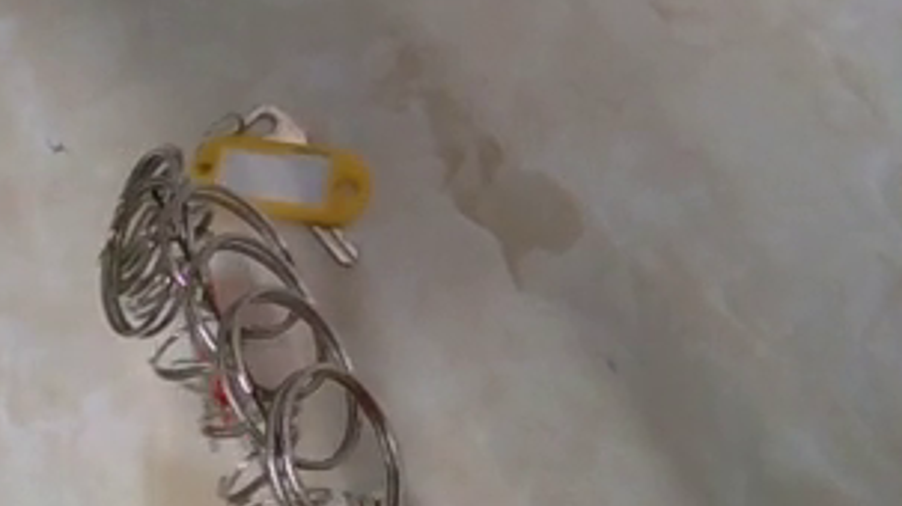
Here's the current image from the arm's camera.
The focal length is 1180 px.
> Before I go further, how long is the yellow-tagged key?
About 4.9 centimeters.
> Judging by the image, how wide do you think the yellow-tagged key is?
Around 2.1 centimeters across.
